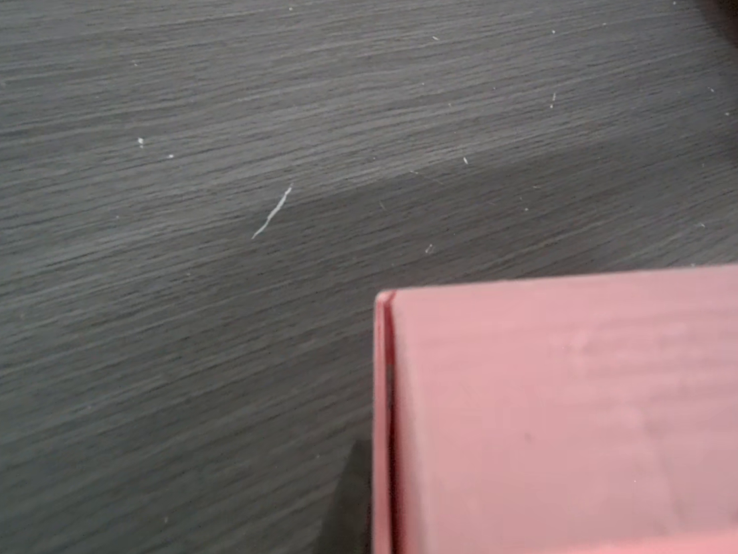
Query: Between pixel [163, 170] and pixel [220, 516], which is at greater depth?
Result: pixel [163, 170]
Query: Pixel [116, 238] and pixel [593, 381]: which is further from the camera?
Result: pixel [116, 238]
Query: Pick the nearer of pixel [445, 378] and pixel [165, 131].
Result: pixel [445, 378]
Query: Determine the distance from pixel [163, 170] to pixel [116, 238]. No need to be exact.
Result: roughly 3 centimetres
Query: What distance separates pixel [163, 29] from the camera? No need to be exact.
Result: roughly 18 centimetres
